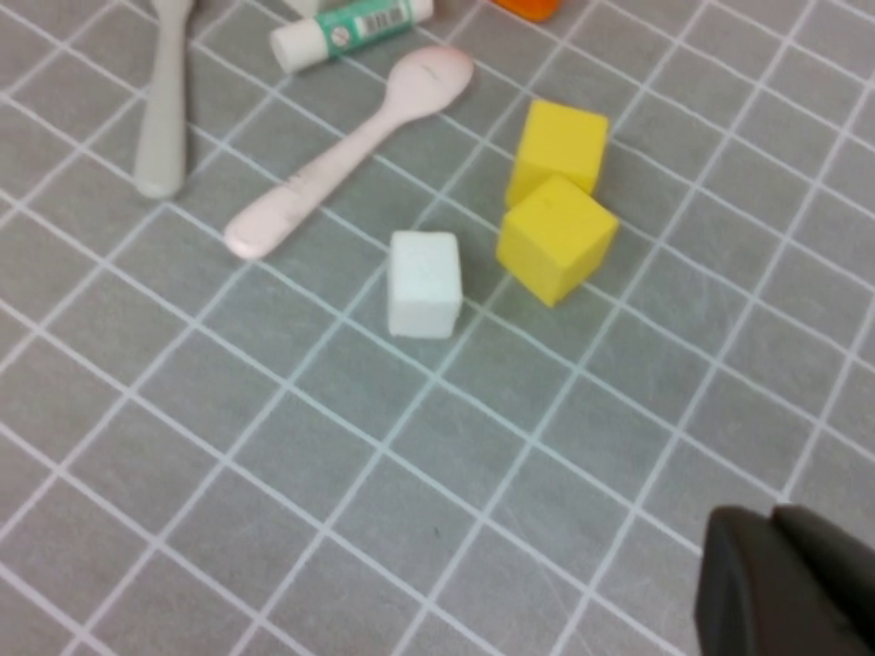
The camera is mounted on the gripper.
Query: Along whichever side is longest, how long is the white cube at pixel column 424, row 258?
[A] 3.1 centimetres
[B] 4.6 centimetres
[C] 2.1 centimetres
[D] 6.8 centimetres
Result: [B]
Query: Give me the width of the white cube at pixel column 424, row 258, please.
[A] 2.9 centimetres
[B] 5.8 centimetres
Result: [A]
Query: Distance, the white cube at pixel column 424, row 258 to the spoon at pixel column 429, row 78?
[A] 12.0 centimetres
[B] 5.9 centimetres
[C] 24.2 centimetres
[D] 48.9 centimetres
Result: [A]
